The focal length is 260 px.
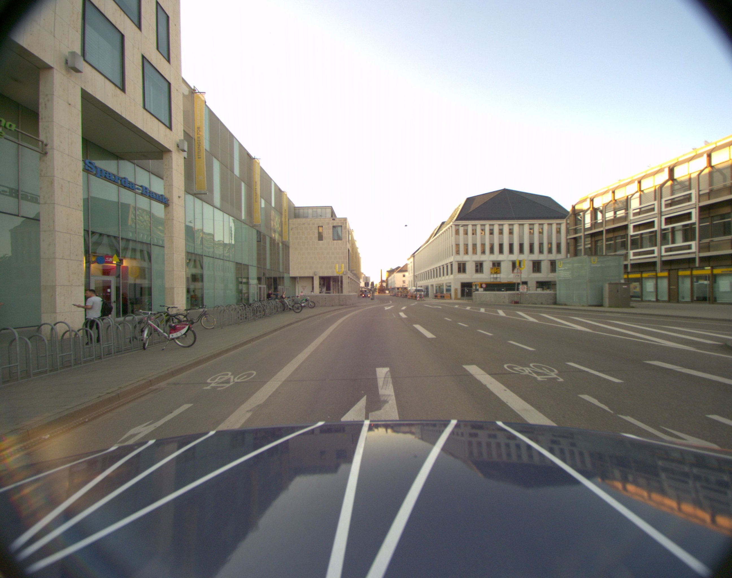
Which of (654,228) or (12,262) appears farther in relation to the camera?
(654,228)

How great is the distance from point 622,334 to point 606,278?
16383mm

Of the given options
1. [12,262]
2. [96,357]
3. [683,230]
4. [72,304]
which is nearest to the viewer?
[96,357]

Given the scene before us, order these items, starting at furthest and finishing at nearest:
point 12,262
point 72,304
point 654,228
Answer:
point 654,228, point 12,262, point 72,304

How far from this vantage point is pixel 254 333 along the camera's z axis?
388 inches

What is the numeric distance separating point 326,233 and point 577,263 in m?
33.9

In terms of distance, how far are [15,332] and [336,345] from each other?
12828 mm

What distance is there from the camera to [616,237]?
28.2m

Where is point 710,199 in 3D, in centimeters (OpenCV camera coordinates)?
(2745, -741, 2054)

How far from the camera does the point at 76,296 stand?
914cm

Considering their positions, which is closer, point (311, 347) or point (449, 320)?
point (311, 347)

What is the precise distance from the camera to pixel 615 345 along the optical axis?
6.58 metres

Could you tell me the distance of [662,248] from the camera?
22.9 metres

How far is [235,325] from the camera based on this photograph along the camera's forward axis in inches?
509

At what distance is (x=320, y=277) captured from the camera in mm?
43866

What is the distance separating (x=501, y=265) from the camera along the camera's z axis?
43.6 meters

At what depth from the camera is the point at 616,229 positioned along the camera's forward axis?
27.9 m

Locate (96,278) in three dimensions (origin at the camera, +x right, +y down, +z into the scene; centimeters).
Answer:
(-1362, -67, 1291)

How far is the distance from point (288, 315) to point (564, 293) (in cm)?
2360

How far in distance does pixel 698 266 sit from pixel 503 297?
1472 cm

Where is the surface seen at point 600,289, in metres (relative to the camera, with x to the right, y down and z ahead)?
(18.41, -0.16, 20.32)

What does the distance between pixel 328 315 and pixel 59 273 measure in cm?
1182
